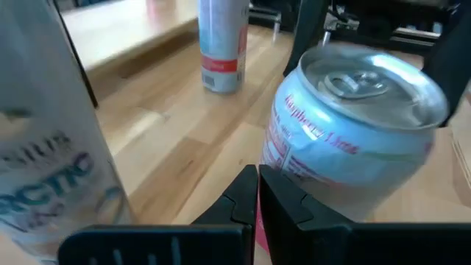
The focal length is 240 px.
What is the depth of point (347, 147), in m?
0.082
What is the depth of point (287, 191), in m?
0.077
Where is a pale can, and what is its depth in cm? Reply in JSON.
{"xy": [223, 14], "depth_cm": 24.7}
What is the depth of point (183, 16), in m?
0.420
